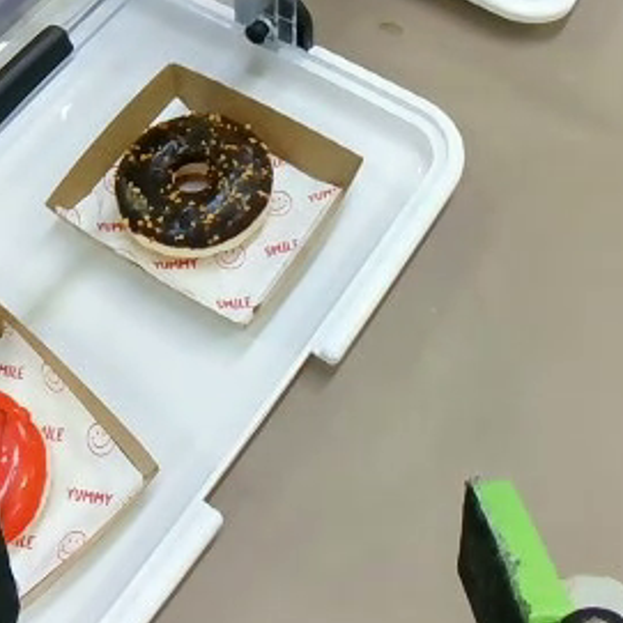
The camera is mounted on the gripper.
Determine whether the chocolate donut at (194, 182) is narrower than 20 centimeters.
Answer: Yes.
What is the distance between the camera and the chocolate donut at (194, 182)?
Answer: 48.5 centimeters.
